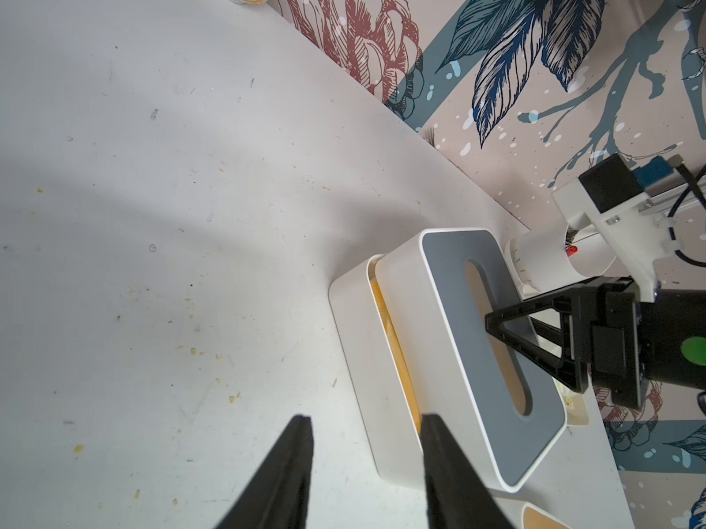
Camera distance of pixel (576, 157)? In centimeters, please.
63.1 cm
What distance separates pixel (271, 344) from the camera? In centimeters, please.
24.0 cm
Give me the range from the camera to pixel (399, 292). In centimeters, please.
21.6 cm
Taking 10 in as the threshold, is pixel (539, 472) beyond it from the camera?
yes
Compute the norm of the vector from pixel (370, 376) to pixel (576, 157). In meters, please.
0.693 m
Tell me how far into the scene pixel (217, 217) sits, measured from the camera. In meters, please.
0.250 m
